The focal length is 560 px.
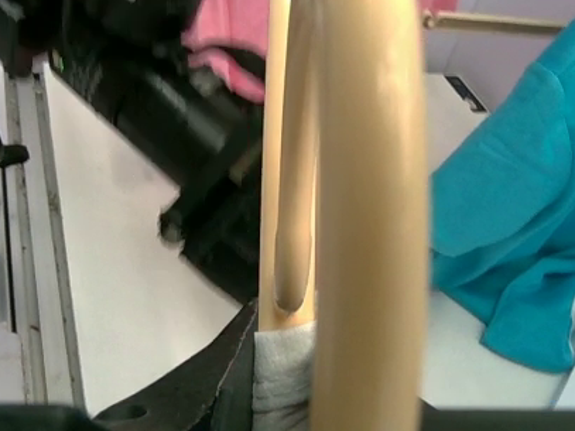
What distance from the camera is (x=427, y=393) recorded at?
53.4 centimetres

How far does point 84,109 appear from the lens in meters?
0.72

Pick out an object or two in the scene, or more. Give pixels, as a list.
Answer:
- hanger (351, 185)

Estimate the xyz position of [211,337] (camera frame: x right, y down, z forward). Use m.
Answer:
(-0.072, 0.116, 0.525)

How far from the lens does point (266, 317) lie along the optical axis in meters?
0.11

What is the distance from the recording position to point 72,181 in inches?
24.74

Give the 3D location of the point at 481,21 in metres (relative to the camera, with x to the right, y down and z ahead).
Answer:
(0.161, -0.160, 0.459)

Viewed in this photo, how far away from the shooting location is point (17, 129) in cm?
67.8

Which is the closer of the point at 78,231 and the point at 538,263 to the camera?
the point at 78,231

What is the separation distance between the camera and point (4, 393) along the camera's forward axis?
446 mm

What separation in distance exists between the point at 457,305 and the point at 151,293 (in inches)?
13.30

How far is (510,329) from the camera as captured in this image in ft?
1.92

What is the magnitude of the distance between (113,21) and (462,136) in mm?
716

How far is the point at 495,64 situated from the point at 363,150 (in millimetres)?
999

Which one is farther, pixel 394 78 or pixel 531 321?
pixel 531 321

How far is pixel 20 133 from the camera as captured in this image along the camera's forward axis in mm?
673

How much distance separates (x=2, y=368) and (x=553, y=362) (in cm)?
53.8

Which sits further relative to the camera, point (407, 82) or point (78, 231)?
point (78, 231)
